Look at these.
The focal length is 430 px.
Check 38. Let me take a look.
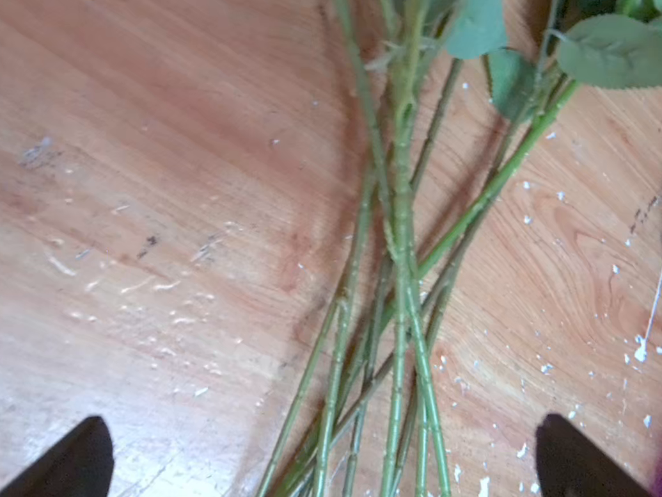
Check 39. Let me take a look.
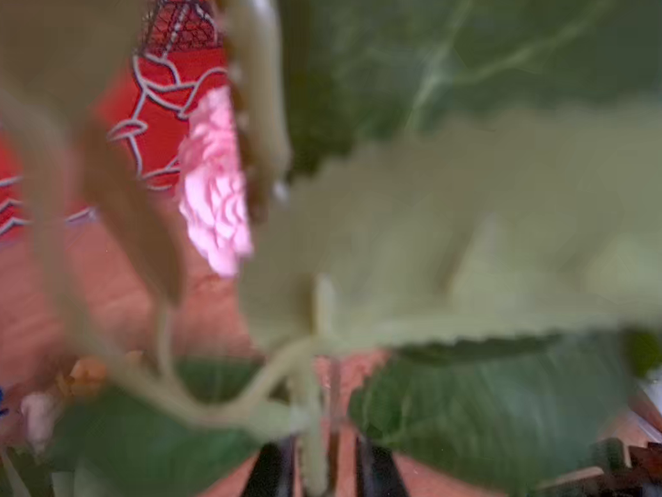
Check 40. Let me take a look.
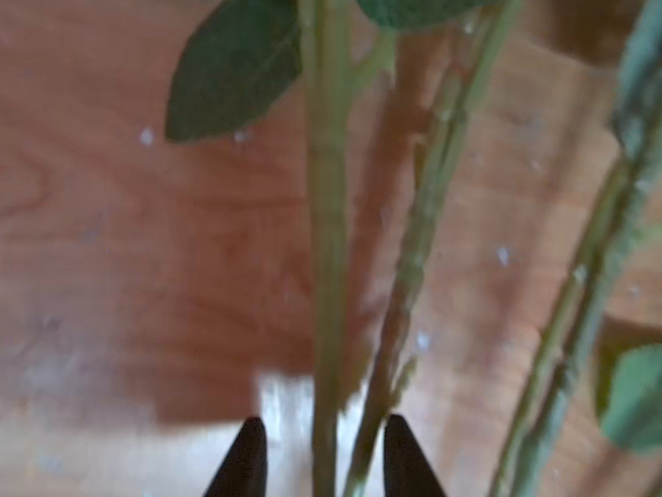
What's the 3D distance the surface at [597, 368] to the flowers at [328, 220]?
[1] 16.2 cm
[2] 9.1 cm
2
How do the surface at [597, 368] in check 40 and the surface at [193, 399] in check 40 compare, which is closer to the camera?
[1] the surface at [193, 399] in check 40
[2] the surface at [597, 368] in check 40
1
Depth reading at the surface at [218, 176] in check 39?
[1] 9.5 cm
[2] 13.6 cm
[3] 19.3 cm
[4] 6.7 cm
2
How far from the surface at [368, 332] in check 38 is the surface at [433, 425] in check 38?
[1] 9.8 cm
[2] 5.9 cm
2
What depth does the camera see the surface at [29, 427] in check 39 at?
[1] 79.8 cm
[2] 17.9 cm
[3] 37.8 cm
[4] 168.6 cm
3
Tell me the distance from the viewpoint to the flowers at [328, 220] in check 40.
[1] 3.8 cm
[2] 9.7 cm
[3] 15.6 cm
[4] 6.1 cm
2
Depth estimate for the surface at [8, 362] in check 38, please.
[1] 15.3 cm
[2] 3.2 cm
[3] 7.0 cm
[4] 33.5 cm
1
